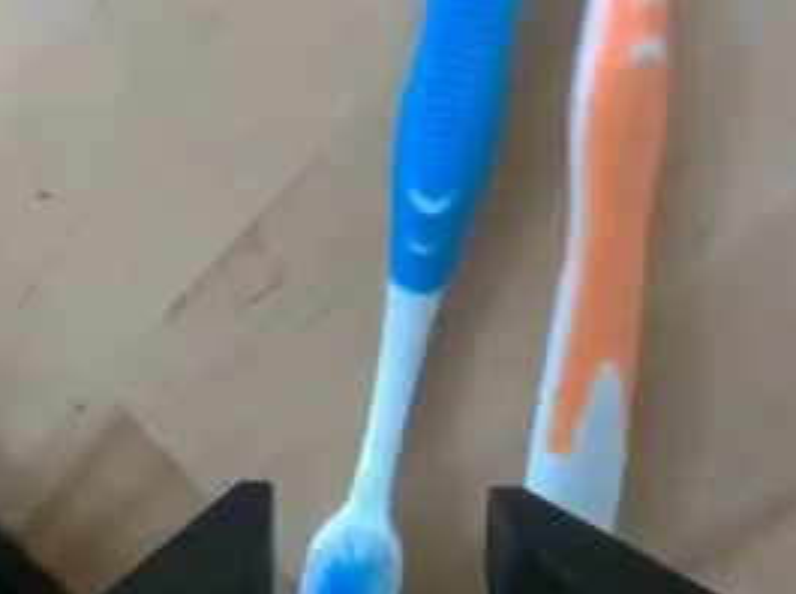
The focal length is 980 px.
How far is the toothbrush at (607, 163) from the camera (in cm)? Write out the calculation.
Real size ≈ 1.0 cm
Opposite edges: (569, 159), (656, 169)
Apparent size = sqrt((656 - 569)^2 + (169 - 159)^2) = 88 px
Depth = focal length * real size / apparent size = 980 * 1.0 / 88 = 11.1 cm
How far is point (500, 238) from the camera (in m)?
0.12
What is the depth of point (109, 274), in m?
0.14
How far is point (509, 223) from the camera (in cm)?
12.2
